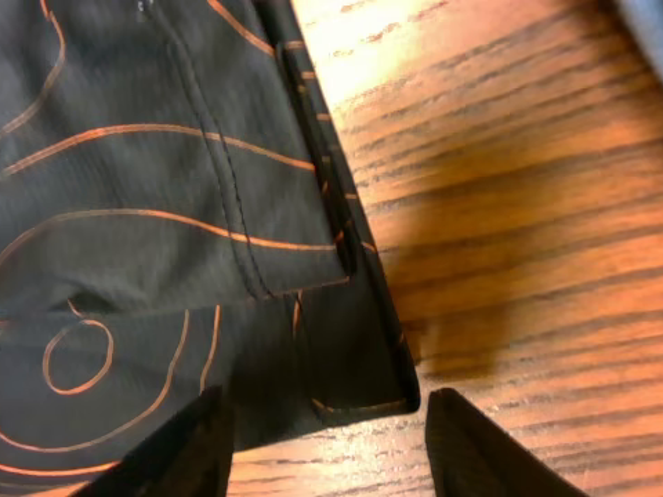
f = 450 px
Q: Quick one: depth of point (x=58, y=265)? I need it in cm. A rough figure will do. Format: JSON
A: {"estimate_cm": 11}
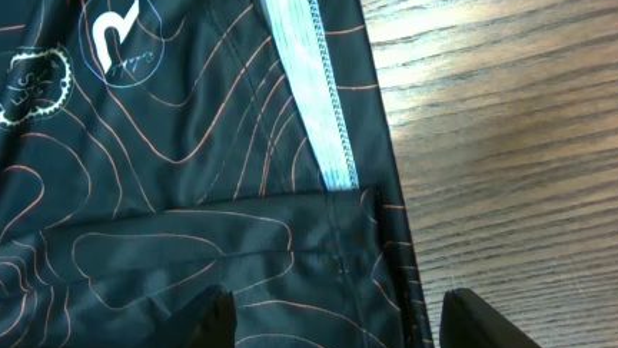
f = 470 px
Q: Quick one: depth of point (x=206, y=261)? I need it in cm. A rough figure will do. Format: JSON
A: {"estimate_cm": 22}
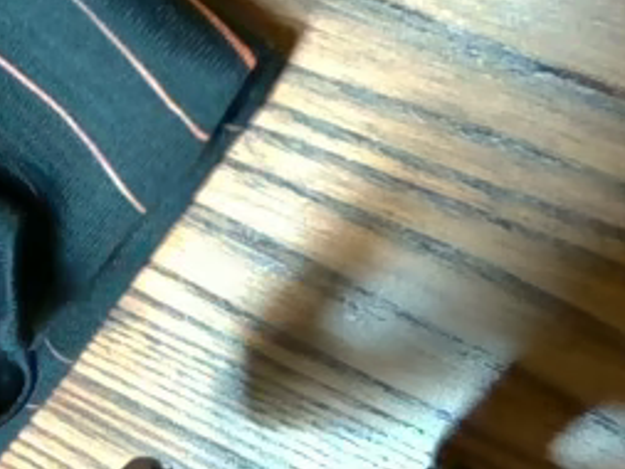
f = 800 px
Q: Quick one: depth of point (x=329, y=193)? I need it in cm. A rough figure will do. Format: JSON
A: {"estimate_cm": 9}
